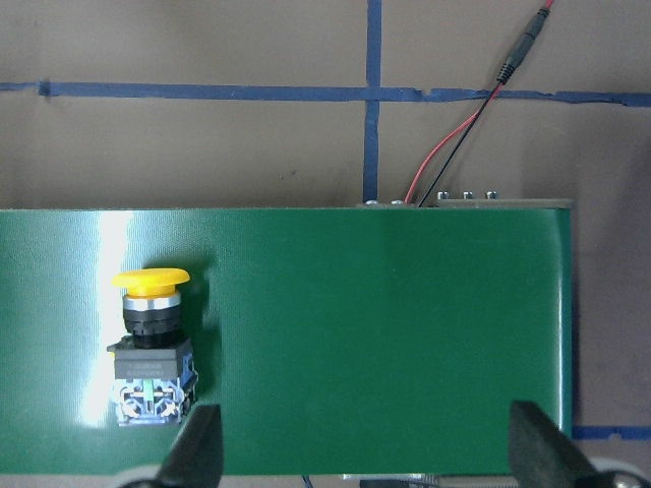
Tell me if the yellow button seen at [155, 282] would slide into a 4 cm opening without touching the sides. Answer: Yes.
